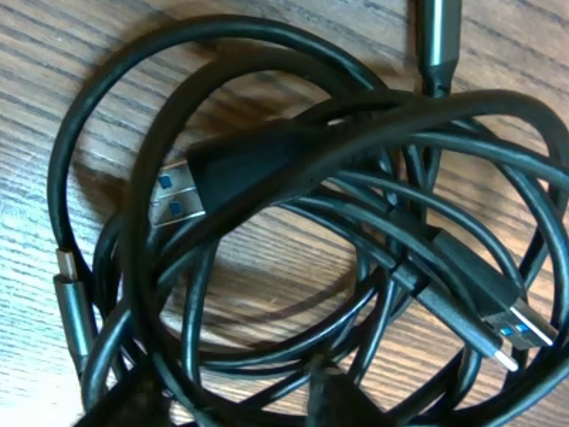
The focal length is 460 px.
Q: What's the spatial distance between the surface at (460, 3) and the surface at (386, 250)?
[A] 64 millimeters
[B] 16 millimeters
[C] 26 millimeters
[D] 40 millimeters
A: A
Q: Please report the distance between the lens and the surface at (386, 250).
[A] 128 millimeters
[B] 78 millimeters
A: A
Q: Give me the difference in range between the surface at (368, 200) and the surface at (285, 185), the first being farther.
[A] 56 millimeters
[B] 30 millimeters
A: B
Q: I'd like the distance from the camera to the surface at (460, 3).
[A] 62 millimeters
[B] 115 millimeters
A: B
